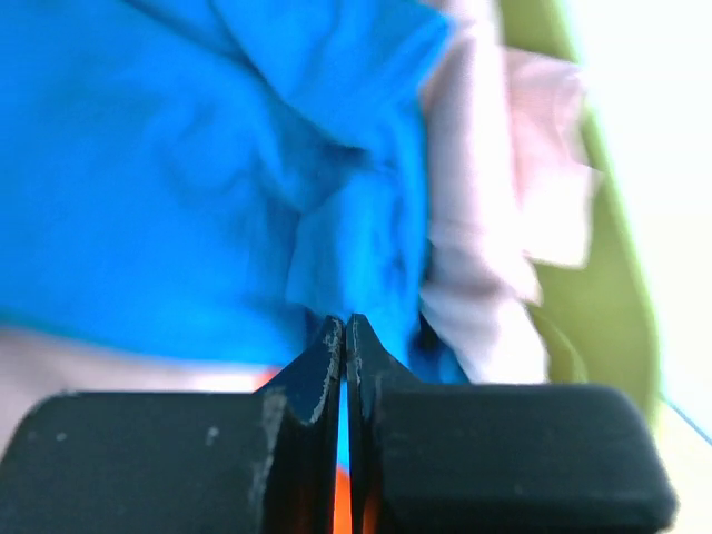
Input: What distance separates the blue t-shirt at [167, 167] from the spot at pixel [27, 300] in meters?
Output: About 0.072 m.
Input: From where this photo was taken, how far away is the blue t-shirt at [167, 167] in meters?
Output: About 0.175 m.
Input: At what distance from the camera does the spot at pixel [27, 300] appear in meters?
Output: About 0.160 m.
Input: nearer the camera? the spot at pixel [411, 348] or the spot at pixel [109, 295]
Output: The spot at pixel [109, 295].
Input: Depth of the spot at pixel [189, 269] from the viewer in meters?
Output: About 0.182 m.
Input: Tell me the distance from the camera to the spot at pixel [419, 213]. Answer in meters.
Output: About 0.184 m.
